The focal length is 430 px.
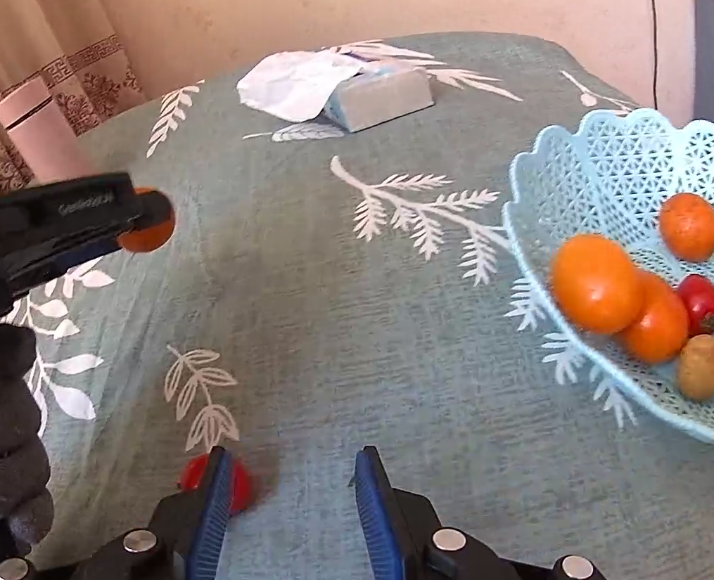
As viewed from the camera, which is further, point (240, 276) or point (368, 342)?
point (240, 276)

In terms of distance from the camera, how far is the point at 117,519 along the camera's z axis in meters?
0.15

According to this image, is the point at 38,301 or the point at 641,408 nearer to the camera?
the point at 641,408

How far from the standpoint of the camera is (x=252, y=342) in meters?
0.21

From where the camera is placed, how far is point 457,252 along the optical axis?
9.21 inches

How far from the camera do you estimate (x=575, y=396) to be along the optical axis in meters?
0.16

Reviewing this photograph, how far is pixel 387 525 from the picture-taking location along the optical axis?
8.0 cm

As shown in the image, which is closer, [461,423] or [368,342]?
[461,423]

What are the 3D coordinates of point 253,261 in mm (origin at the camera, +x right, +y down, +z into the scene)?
(-63, -18, 262)

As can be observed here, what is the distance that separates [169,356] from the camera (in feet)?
0.71

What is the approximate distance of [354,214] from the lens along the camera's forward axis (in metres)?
0.28

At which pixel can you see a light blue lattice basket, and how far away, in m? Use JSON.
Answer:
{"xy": [611, 158], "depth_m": 0.220}

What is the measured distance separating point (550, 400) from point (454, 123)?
258 mm

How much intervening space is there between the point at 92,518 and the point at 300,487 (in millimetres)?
101

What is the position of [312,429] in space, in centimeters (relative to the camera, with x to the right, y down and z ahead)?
(-1.8, 5.8, 17.4)

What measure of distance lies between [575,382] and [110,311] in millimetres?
274

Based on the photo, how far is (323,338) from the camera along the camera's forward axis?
0.21 metres

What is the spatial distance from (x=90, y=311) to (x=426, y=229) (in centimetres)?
23.1

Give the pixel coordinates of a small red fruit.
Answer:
(238, 489)
